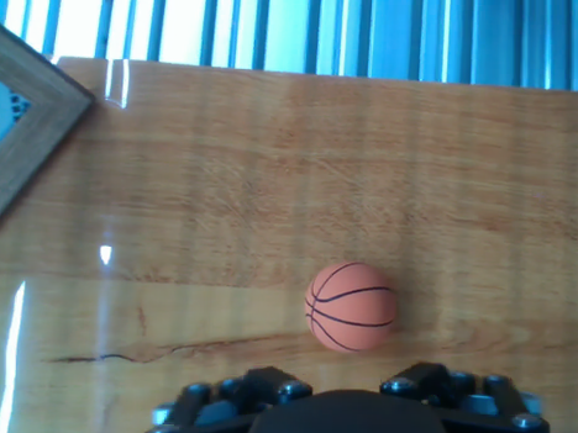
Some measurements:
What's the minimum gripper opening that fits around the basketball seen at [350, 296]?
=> I'd say 58 mm.
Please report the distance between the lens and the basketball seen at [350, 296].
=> That's 346 mm.
